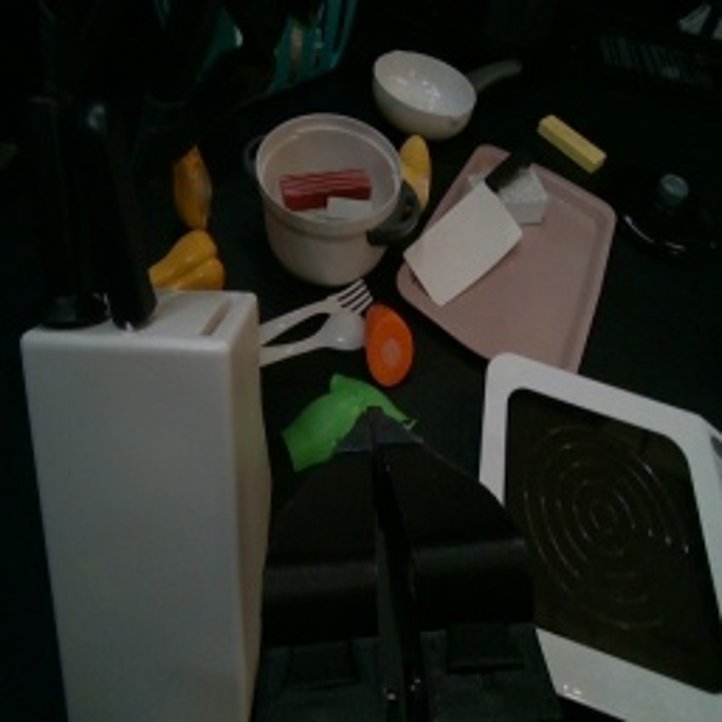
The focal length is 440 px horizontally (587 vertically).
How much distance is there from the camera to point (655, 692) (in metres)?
0.19

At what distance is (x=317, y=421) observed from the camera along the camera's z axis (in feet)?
0.86

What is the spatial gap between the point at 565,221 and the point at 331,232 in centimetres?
22.4

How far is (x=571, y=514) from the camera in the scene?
229mm

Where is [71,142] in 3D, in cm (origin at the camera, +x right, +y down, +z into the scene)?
(-7.7, -4.4, 11.6)

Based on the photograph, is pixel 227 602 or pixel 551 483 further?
pixel 551 483

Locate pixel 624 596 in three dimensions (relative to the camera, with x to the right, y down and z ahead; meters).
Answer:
(0.127, 0.084, 0.211)

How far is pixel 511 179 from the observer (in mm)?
370

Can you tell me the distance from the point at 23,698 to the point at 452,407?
0.24 meters

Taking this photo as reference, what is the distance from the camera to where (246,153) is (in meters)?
0.37

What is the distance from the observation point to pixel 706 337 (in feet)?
1.11

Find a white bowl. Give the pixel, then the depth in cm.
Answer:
(424, 94), 45.0 cm

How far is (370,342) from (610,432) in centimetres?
14.6

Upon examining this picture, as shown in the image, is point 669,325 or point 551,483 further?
point 669,325

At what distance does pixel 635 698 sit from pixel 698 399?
0.19m

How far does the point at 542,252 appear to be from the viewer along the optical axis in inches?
14.36

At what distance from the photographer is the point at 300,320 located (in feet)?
1.01

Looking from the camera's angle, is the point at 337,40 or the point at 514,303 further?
the point at 337,40
